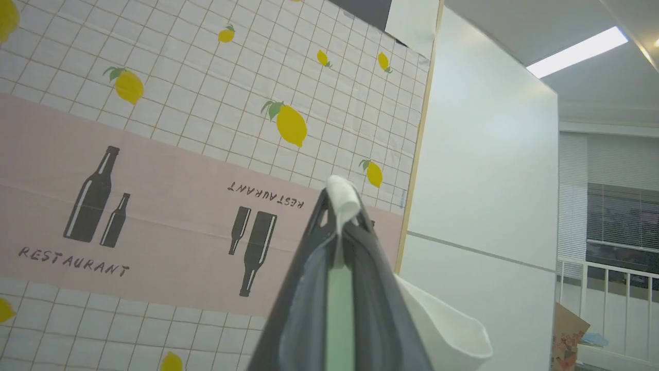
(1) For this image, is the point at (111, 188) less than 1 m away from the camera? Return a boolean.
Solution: True
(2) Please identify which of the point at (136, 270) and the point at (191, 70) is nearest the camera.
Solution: point at (136, 270)
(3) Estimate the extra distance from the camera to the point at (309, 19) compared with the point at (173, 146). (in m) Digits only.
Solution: 0.153
